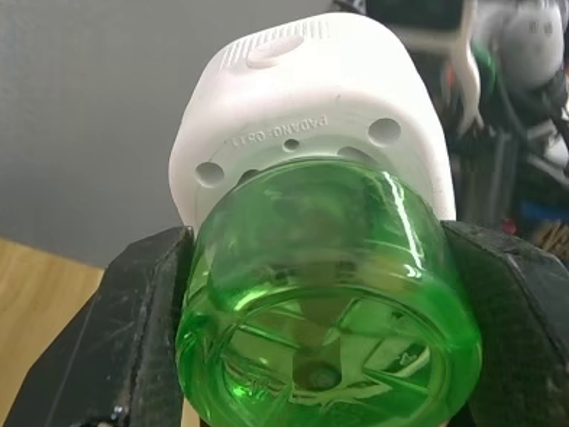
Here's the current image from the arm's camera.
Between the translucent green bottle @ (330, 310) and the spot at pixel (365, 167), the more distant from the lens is the spot at pixel (365, 167).
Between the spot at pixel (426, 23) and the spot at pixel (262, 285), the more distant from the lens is the spot at pixel (426, 23).
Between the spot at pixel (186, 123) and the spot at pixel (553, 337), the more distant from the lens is the spot at pixel (186, 123).
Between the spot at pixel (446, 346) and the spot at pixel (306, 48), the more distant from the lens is the spot at pixel (306, 48).
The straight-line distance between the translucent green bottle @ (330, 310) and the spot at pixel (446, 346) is 17 millimetres.
